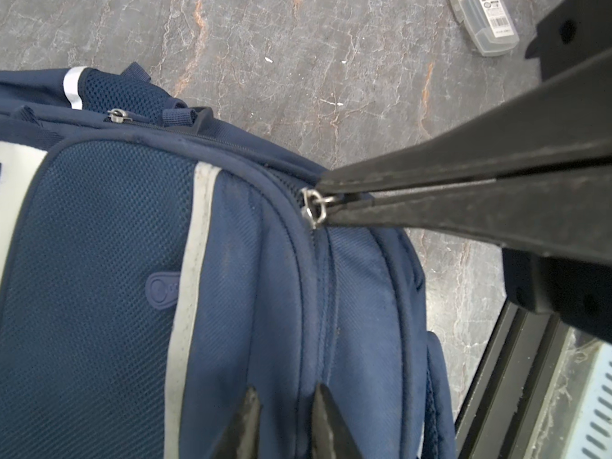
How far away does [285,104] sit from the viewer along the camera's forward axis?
31.5 centimetres

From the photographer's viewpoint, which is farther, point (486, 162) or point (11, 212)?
point (11, 212)

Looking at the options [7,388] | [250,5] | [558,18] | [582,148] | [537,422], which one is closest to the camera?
[582,148]

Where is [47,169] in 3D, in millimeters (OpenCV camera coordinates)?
(-124, -27, 137)

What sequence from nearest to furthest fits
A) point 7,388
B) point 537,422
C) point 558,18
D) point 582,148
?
point 582,148 < point 558,18 < point 7,388 < point 537,422

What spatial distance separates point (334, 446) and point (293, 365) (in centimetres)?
2.7

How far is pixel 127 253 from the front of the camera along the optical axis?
0.406ft

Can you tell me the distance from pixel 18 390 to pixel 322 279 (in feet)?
0.49

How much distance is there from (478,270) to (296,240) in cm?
27.0

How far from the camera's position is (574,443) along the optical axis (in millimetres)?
281

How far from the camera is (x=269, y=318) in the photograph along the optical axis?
0.10 m

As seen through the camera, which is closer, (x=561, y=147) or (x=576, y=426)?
(x=561, y=147)

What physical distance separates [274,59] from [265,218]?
0.28m

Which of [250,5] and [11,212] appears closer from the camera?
[11,212]

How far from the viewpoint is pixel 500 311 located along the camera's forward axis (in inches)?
11.81

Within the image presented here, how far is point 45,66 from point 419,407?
1.379 ft

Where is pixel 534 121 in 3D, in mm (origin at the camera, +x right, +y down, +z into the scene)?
(53, -24, 74)

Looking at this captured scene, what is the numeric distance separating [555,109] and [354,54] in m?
0.31

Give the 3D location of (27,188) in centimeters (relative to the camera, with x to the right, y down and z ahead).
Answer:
(-13.6, -1.9, 13.8)

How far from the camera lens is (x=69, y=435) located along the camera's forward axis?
12.5 centimetres

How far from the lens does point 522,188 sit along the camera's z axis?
0.08 metres

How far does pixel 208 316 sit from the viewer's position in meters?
0.11

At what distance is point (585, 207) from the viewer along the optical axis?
71 mm
